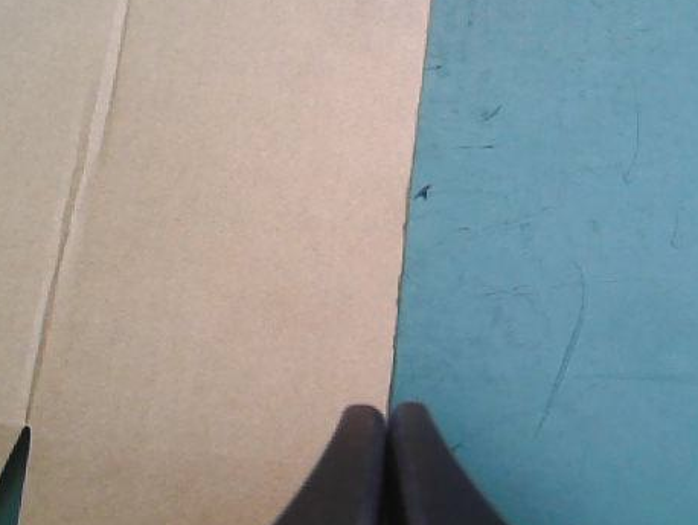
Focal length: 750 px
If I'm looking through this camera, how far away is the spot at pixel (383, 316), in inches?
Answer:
Roughly 8.6 inches.
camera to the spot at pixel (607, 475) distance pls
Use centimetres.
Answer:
Maybe 20.6 centimetres.
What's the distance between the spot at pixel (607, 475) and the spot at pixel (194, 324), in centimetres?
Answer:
The distance is about 12.4 centimetres.
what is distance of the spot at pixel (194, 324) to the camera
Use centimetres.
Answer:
The depth is 22.2 centimetres.
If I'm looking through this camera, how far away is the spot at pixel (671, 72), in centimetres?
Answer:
Estimated at 23.1 centimetres.
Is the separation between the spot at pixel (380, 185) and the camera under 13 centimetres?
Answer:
Nope.
